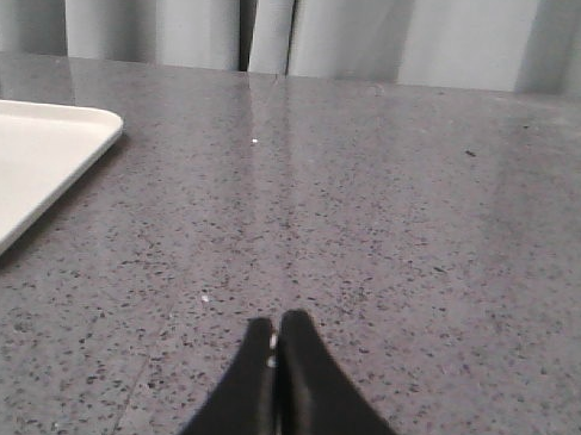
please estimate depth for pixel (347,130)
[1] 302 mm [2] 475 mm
[2]
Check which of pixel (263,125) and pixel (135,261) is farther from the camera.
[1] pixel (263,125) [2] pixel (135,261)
[1]
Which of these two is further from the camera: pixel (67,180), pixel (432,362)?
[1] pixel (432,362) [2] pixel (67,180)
[2]
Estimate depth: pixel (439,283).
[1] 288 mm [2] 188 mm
[1]
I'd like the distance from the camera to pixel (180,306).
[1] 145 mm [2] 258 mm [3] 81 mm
[2]
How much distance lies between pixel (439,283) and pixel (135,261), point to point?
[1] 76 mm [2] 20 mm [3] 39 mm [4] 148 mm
[4]
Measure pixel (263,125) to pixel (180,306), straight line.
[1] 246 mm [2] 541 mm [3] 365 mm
[1]
